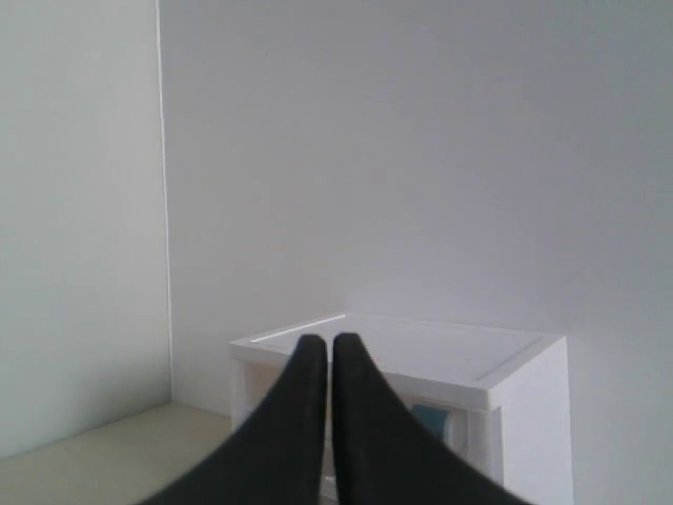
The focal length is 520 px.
Question: How much further from the lens than pixel (485,184) is pixel (148,354)? Roughly is fine.
Answer: 397mm

Question: How much further from the lens than pixel (575,153) is pixel (80,301)? Roughly is fine.
Answer: 344mm

Question: How much further from the lens than pixel (412,378) is pixel (398,339)? Roughly is fine.
Answer: 158mm

Question: Please give distance of pixel (637,328) from pixel (575,153). Roughly is fine.
Answer: 214mm

Question: I'd like the distance from the camera to pixel (637,328). Roughly is fine.
Answer: 598mm

